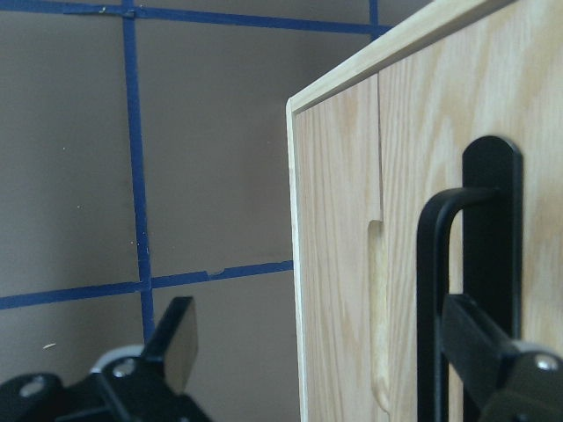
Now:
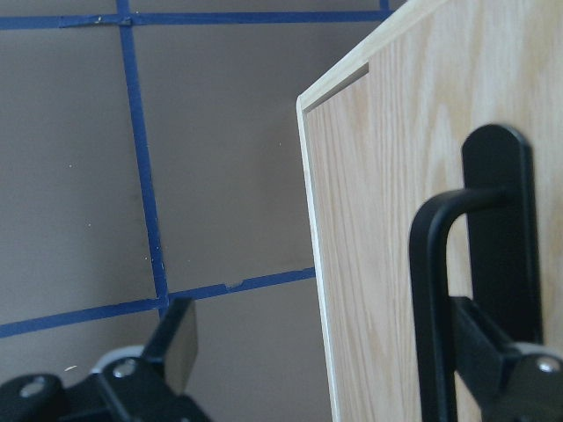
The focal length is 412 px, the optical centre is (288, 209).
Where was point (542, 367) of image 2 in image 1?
on the gripper
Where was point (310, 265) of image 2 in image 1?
[289, 259]
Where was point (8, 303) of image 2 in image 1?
out of view
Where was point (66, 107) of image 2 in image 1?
[64, 91]
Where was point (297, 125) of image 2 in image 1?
[285, 125]
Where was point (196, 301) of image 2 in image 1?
[178, 287]
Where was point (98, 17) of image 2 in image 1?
[103, 7]
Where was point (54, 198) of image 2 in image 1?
[46, 178]
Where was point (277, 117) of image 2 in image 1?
[267, 116]
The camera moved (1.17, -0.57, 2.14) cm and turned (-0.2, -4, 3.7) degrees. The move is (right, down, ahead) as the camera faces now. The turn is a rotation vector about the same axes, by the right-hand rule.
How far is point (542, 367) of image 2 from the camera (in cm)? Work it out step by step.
In image 1: it moves with the camera, so can't triangulate
Depth by eye ≈ 9.9 cm
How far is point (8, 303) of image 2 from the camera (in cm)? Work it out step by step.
In image 1: out of view, so can't triangulate
Depth by eye ≈ 32.4 cm
